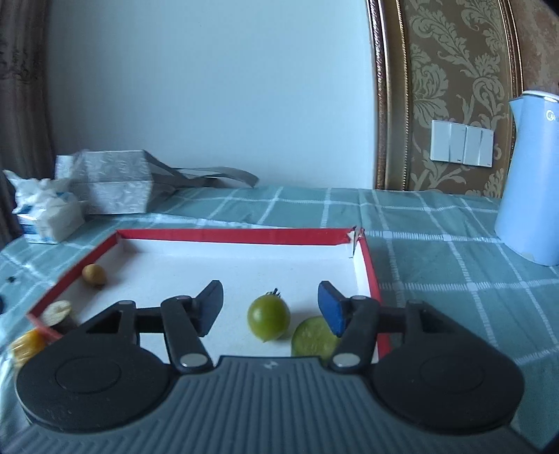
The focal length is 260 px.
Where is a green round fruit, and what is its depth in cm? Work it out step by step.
Position in the image: (268, 316)
Endpoints: (249, 327), (288, 307)
Apparent size = sqrt((288 - 249)**2 + (327 - 307)**2) = 44 px
True size ~ 3.1 cm
Distance = focal length * true size / apparent size = 260 * 3.1 / 44 = 18.3 cm
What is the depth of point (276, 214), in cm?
40.5
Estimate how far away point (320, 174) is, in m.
0.64
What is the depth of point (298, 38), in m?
0.51
